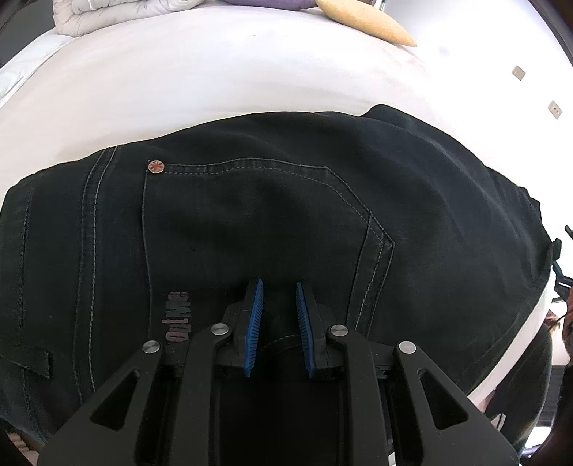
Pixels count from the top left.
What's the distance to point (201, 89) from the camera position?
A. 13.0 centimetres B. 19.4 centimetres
B. 19.4 centimetres

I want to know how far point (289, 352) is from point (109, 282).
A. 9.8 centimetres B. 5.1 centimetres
A. 9.8 centimetres

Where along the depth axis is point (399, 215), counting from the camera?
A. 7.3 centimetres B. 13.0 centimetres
B. 13.0 centimetres

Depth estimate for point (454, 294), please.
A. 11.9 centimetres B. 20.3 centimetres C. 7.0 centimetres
A. 11.9 centimetres

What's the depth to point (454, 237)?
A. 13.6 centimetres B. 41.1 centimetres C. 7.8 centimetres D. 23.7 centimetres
A. 13.6 centimetres

